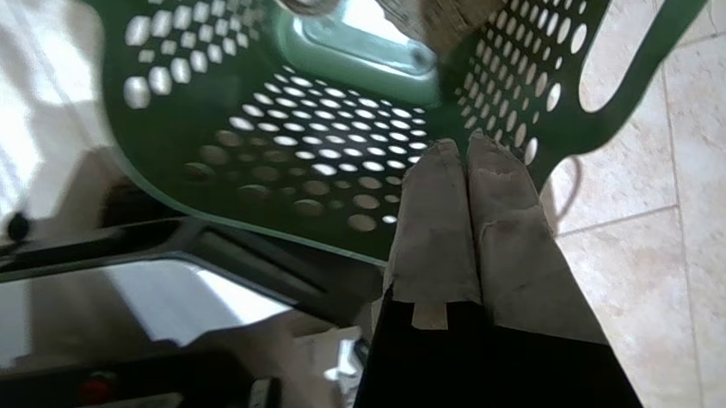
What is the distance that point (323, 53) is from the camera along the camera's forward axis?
1.820 feet

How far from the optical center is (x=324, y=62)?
0.561m

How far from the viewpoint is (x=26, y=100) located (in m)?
0.648

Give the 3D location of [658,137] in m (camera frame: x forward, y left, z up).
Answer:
(0.625, -0.355, 0.078)

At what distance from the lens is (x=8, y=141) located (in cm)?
67.0

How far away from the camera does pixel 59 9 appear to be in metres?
0.603

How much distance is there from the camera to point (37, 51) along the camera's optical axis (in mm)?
624

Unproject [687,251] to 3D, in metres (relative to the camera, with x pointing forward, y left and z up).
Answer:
(0.681, -0.424, -0.063)

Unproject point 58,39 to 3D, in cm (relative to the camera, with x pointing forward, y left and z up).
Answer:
(61.6, 31.7, 17.4)

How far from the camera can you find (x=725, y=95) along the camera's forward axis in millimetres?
590

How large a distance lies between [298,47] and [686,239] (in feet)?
1.748

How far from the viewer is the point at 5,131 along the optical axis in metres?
0.666

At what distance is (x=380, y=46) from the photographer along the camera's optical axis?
1.850ft
